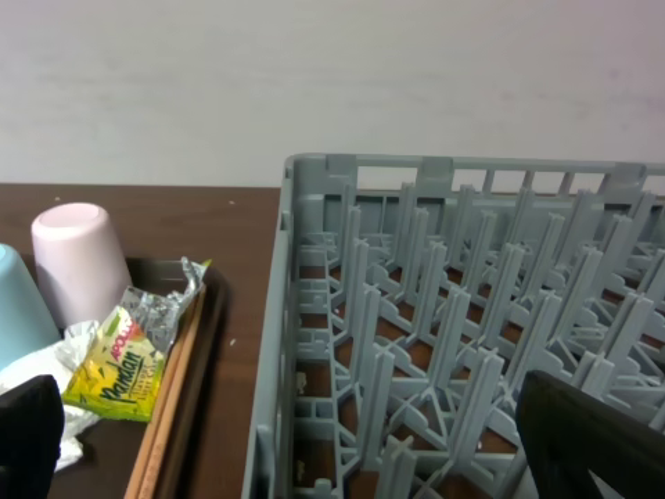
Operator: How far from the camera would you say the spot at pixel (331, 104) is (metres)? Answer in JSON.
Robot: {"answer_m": 0.562}
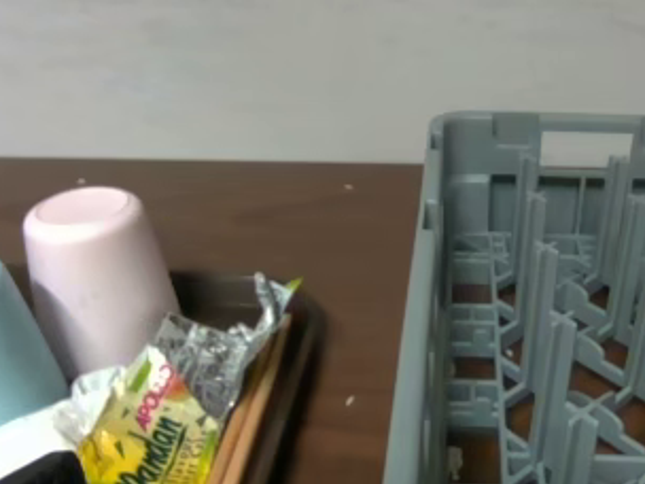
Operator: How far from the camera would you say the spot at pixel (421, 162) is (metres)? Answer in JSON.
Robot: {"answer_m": 0.611}
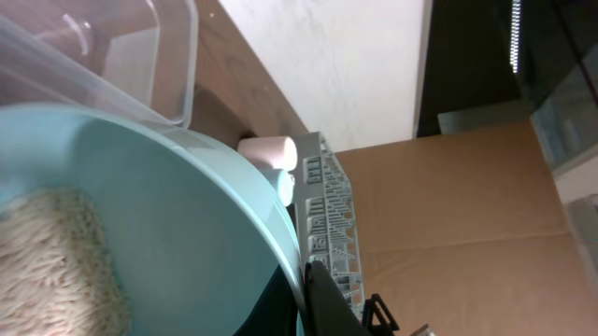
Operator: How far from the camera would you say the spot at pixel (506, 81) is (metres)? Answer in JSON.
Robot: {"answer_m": 0.993}
